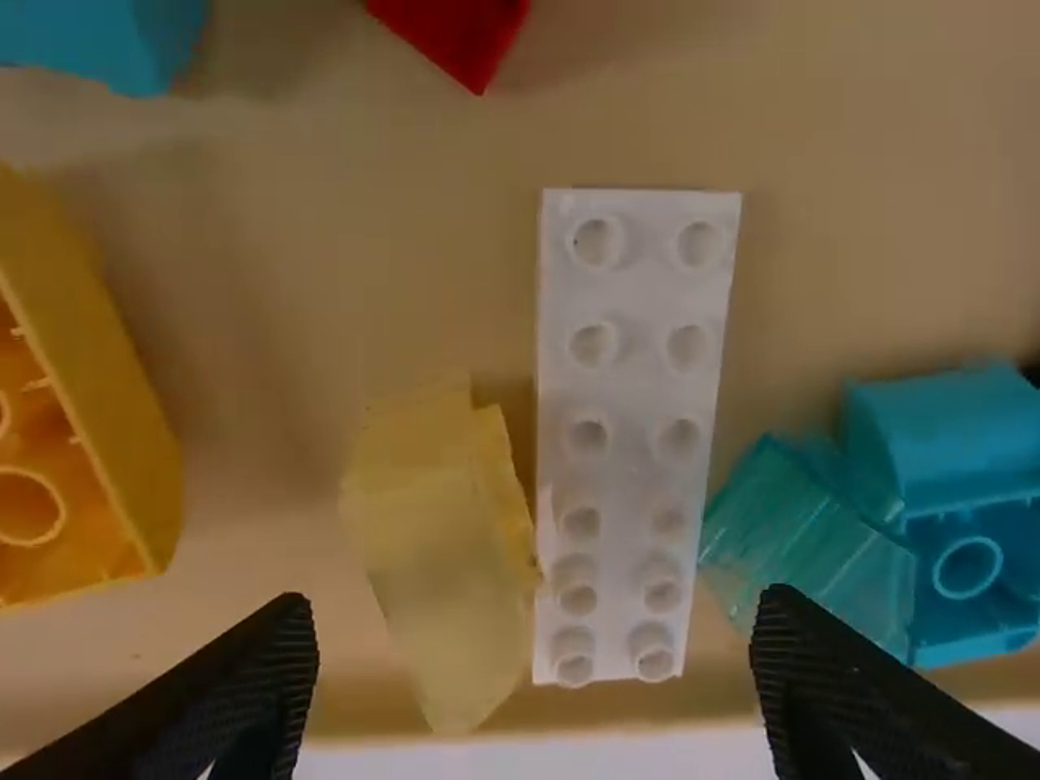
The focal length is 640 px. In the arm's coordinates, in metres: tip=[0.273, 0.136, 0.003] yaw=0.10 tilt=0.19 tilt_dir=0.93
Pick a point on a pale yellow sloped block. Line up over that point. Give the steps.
Pale yellow sloped block: at (437, 563)
Where the gripper would land: (518, 537)
Offset right in the image ≈ -0.015 m
Offset up in the image ≈ 0.015 m (as if seen from straight overhead; perspective puts the point's pixel below the landing spot)
Image right, in the arm's axes = (cos(yaw), sin(yaw)) = (cos(0.10), sin(0.10)) = (0.995, 0.100)
Image up, in the arm's axes = (-sin(yaw), cos(yaw)) = (-0.100, 0.995)
Move = offset right × image right + offset up × image up = -0.015 × (0.995, 0.100) + 0.015 × (-0.100, 0.995) = (-0.016, 0.013) m
New position = tip + move = (0.273, 0.136) + (-0.016, 0.013) = (0.257, 0.149) m
Distance to move = √((-0.016)² + 0.013²) = 0.021 m
Lined up before the move (within 0.02 m)? 0.021 ≥ 0.02, so no
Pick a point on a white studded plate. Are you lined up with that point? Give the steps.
White studded plate: at (624, 423)
Where the gripper would land: (518, 537)
Offset right in the image ≈ 0.019 m
Offset up in the image ≈ 0.022 m
Image right, in the arm's axes = (cos(yaw), sin(yaw)) = (cos(0.10), sin(0.10)) = (0.995, 0.100)
Image up, in the arm's axes = (-sin(yaw), cos(yaw)) = (-0.100, 0.995)
Move = offset right × image right + offset up × image up = 0.019 × (0.995, 0.100) + 0.022 × (-0.100, 0.995) = (0.017, 0.024) m
New position = tip + move = (0.273, 0.136) + (0.017, 0.024) = (0.290, 0.160) m
Distance to move = √(0.017² + 0.024²) = 0.029 m
Lined up (within 0.02 m)? 0.029 ≥ 0.02, so no
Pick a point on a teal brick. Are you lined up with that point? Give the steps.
Teal brick: at (953, 431)
Where the gripper would land: (518, 537)
Offset right in the image ≈ 0.077 m
Offset up in the image ≈ 0.021 m
Image right, in the arm's axes = (cos(yaw), sin(yaw)) = (cos(0.10), sin(0.10)) = (0.995, 0.100)
Image up, in the arm's axes = (-sin(yaw), cos(yaw)) = (-0.100, 0.995)
Move = offset right × image right + offset up × image up = 0.077 × (0.995, 0.100) + 0.021 × (-0.100, 0.995) = (0.075, 0.029) m
New position = tip + move = (0.273, 0.136) + (0.075, 0.029) = (0.348, 0.165) m
Distance to move = √(0.075² + 0.029²) = 0.080 m
Lined up (within 0.02 m)? 0.080 ≥ 0.02, so no
